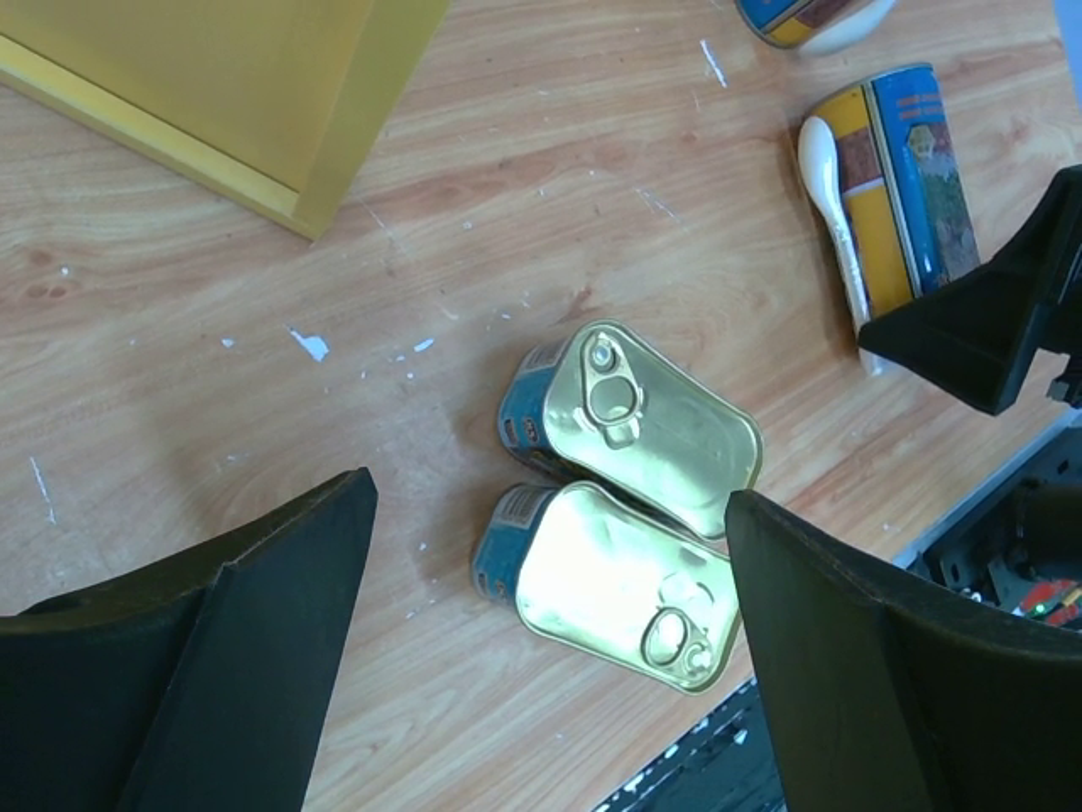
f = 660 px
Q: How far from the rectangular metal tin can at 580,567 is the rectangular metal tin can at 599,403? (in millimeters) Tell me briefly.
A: Close to 59 millimetres.
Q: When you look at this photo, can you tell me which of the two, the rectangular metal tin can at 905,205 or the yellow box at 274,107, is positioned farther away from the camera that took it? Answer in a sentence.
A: The farther one is the rectangular metal tin can.
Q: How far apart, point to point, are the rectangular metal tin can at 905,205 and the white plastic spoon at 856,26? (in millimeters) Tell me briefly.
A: 98 millimetres or so.
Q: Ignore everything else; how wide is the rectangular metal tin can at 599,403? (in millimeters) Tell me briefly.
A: Something like 55 millimetres.
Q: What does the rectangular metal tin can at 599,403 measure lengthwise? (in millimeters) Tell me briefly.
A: About 105 millimetres, I think.
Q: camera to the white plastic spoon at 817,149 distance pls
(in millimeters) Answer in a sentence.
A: It's about 329 millimetres away.
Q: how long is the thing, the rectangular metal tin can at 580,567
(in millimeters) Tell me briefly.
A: About 107 millimetres, I think.
